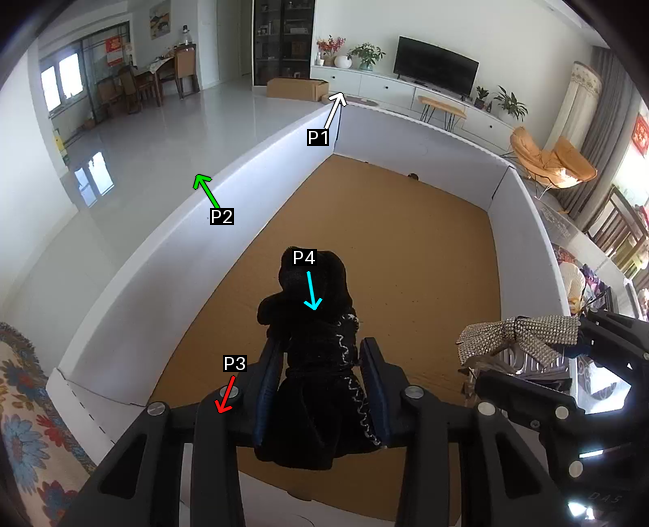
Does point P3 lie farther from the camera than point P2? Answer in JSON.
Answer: {"result": false}
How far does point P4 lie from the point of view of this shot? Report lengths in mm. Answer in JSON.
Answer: {"result_mm": 108}
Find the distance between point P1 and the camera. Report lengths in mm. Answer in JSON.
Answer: {"result_mm": 2243}
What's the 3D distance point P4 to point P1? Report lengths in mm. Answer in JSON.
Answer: {"result_mm": 3026}
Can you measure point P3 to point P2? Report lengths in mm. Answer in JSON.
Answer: {"result_mm": 1622}
